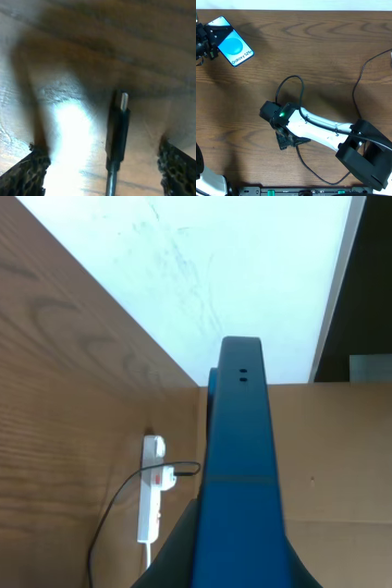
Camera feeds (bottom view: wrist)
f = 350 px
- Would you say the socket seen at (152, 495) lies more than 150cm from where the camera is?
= No
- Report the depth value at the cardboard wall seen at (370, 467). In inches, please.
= 37.8
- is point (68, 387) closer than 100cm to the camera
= Yes
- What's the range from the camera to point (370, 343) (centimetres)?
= 100.0
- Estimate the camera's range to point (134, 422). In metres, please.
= 0.689
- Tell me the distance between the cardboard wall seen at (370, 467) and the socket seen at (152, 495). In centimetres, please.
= 64.0
